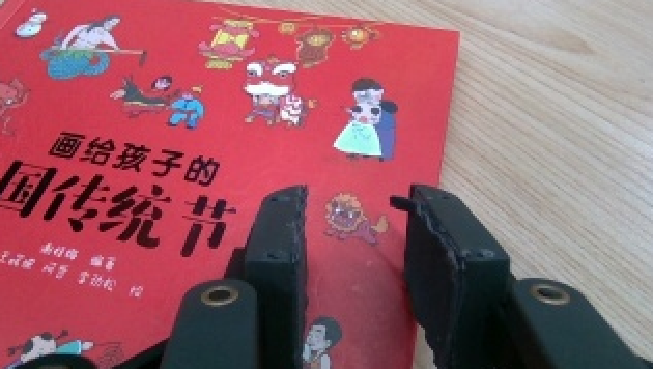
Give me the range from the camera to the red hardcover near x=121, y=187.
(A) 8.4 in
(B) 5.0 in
B
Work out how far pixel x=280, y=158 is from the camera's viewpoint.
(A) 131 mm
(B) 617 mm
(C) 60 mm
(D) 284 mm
A
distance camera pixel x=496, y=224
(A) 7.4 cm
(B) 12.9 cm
B
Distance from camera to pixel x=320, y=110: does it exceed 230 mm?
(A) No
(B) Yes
A
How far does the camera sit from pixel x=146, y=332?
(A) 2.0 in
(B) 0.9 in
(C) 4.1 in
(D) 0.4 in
C
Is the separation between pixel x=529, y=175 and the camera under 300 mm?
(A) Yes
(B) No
A
